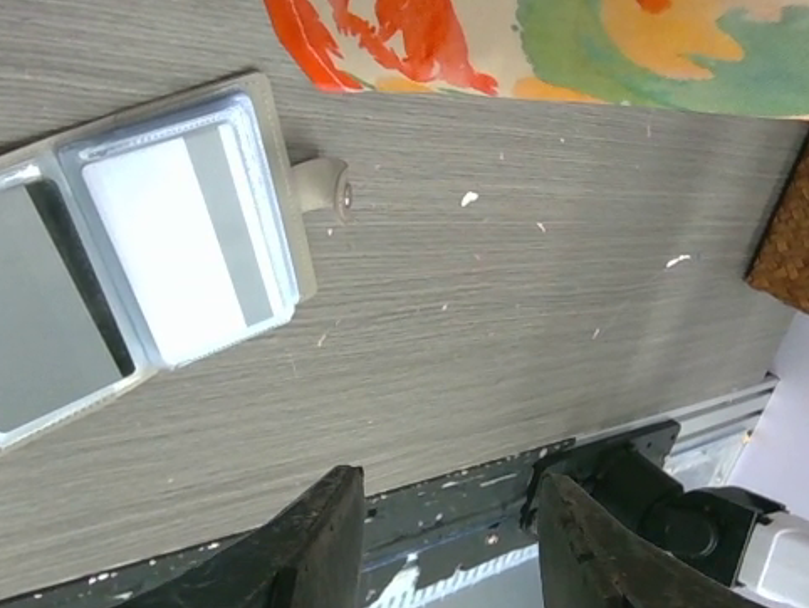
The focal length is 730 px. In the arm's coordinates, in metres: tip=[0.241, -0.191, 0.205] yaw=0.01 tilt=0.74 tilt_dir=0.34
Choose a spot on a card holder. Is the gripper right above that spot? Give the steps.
Card holder: at (52, 274)
Where the gripper would land: (129, 208)
Error right in the image ≈ -0.030 m
Error up in the image ≈ -0.018 m
Image right, in the arm's axes = (cos(yaw), sin(yaw)) = (cos(0.01), sin(0.01)) = (1.000, 0.010)
Image up, in the arm's axes = (-sin(yaw), cos(yaw)) = (-0.010, 1.000)
Move = error right × image right + error up × image up = -0.030 × (1.000, 0.010) + (-0.018) × (-0.010, 1.000) = (-0.030, -0.018) m
Goal = tip + move = (0.241, -0.191) + (-0.030, -0.018) = (0.211, -0.209) m
Length of the move = √((-0.030)² + (-0.018)²) = 0.035 m
Lined up (within 0.02 m)? 0.035 ≥ 0.02, so no
